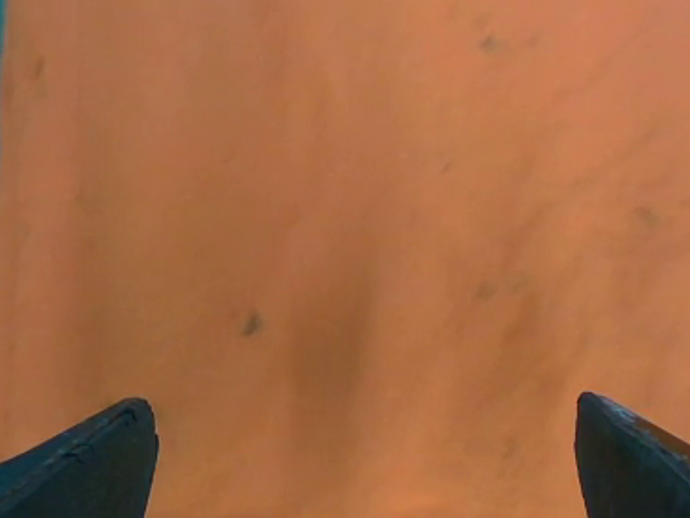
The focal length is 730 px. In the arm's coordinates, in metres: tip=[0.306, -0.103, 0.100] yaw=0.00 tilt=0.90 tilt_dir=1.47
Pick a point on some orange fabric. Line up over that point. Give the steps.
Orange fabric: at (387, 163)
Spot straight below the gripper: (333, 388)
Gap right in the image ≈ 0.017 m
Gap up in the image ≈ 0.072 m
Image right, in the arm's axes = (cos(yaw), sin(yaw)) = (cos(0.00), sin(0.00)) = (1.000, 0.000)
Image up, in the arm's axes = (-sin(yaw), cos(yaw)) = (0.000, 1.000)
Move = gap right * image right + gap up * image up = 0.017 * (1.000, 0.000) + 0.072 * (0.000, 1.000) = (0.017, 0.072) m
Target = tip + move = (0.306, -0.103) + (0.017, 0.072) = (0.323, -0.031) m
Length of the move = sqrt(0.017^2 + 0.072^2) = 0.074 m
Lined up already (within 0.02 m)? 0.074 >= 0.02, so no
